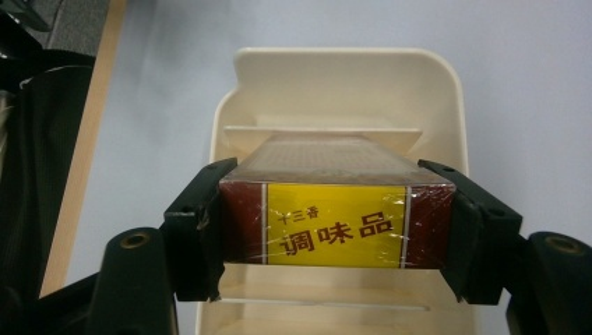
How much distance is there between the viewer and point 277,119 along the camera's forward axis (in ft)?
0.787

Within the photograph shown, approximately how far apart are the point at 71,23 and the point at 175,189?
1.143 meters

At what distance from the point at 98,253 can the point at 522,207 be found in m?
0.339

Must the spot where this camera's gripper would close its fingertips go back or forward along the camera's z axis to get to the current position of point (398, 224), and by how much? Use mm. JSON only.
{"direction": "back", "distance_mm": 40}

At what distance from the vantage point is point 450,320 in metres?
0.155

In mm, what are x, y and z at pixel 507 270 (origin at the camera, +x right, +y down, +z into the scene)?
(48, 23, 68)

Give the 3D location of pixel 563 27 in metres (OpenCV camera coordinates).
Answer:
(0.233, -0.122, 0.262)

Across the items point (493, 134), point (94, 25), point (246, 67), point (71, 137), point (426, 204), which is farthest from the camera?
point (94, 25)

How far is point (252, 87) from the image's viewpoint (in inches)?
7.78

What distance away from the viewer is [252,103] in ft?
0.716

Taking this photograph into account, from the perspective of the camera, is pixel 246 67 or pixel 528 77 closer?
pixel 246 67

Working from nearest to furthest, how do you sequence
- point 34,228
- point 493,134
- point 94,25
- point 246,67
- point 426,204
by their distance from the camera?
1. point 426,204
2. point 246,67
3. point 493,134
4. point 34,228
5. point 94,25

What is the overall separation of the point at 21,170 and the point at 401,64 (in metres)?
0.357

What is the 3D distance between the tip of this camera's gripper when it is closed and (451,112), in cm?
9.4

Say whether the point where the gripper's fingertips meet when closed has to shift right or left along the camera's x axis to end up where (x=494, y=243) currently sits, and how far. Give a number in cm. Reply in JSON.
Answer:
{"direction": "right", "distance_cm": 3.4}

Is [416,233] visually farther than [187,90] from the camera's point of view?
No

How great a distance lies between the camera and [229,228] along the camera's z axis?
75 mm

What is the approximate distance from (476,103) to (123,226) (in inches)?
12.18

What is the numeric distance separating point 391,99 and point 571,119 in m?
0.170

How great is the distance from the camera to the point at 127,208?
249 millimetres

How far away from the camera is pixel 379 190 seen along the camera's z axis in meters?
0.071

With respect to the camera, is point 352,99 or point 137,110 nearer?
point 352,99

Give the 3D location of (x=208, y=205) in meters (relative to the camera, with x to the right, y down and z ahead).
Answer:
(-0.020, 0.009, 0.068)

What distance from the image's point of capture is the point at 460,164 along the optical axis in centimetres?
15.1

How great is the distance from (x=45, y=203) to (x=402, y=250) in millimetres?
339

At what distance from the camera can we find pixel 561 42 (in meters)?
0.260

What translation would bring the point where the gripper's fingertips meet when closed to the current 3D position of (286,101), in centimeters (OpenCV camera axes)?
(-1.5, -5.3, 10.1)
